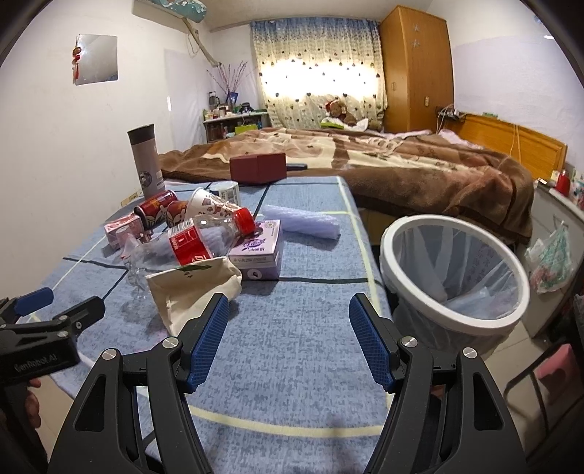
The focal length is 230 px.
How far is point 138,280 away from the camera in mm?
206

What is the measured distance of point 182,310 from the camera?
0.188m

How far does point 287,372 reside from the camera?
0.150 metres

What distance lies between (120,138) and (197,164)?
2.882 feet

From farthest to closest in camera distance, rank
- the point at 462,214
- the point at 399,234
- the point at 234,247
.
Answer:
the point at 462,214 > the point at 399,234 > the point at 234,247

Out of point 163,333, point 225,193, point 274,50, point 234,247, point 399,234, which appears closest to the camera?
point 163,333

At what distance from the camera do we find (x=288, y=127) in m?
2.484

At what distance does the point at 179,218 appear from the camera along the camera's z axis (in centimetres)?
32.1

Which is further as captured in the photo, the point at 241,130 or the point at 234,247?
the point at 241,130

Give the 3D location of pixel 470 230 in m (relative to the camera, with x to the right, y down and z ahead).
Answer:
(0.318, -0.021, 0.293)

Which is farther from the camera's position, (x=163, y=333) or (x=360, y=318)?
(x=163, y=333)

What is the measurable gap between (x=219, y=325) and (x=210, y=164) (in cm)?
89.6

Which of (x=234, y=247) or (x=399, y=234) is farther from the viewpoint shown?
(x=399, y=234)

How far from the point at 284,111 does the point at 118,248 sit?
102.98 inches

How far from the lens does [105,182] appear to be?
3.394ft

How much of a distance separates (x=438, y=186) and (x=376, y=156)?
35.7 centimetres

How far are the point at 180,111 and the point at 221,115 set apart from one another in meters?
0.570

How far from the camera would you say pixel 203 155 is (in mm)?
963

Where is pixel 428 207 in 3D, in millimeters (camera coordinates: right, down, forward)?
(470, -115, 633)

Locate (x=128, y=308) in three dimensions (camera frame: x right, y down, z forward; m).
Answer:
(-0.182, 0.076, 0.205)

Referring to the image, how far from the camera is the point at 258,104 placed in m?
2.357

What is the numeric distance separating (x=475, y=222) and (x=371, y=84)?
2.323m

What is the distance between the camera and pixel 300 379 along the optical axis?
144 mm
